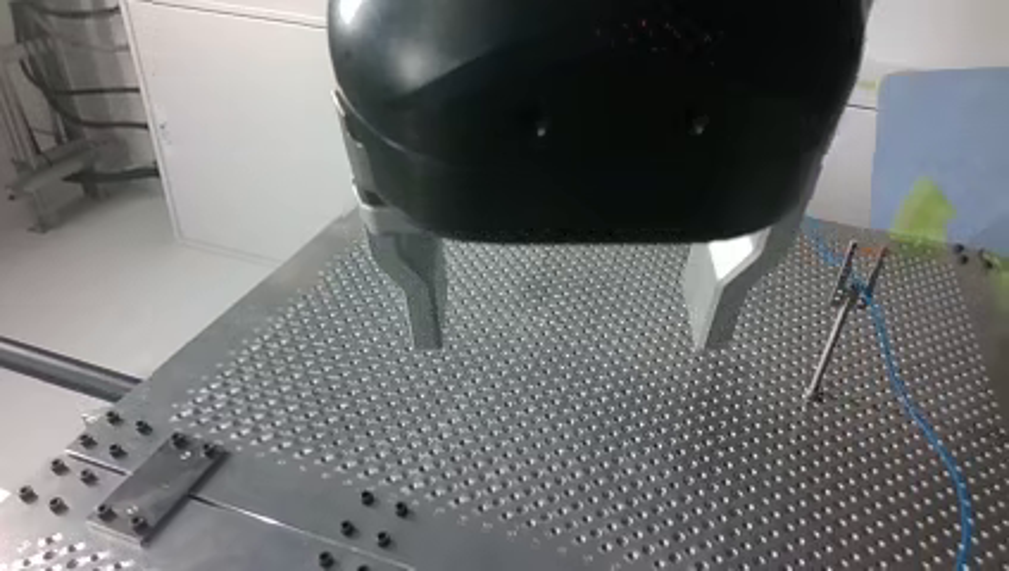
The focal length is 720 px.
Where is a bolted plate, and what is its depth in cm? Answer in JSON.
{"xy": [153, 488], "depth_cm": 56.0}
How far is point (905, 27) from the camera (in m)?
1.068
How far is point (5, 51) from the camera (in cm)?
201.6
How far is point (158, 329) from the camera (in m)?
1.856
